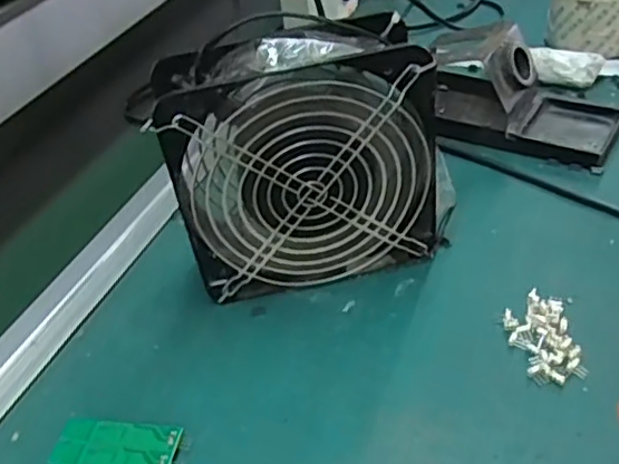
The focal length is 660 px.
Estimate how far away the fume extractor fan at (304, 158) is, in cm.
39.5
